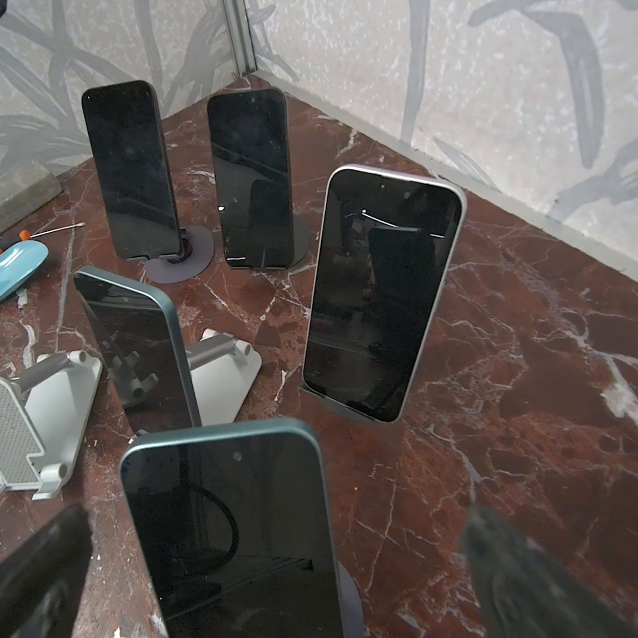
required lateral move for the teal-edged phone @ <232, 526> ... left
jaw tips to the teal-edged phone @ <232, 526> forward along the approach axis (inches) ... 1
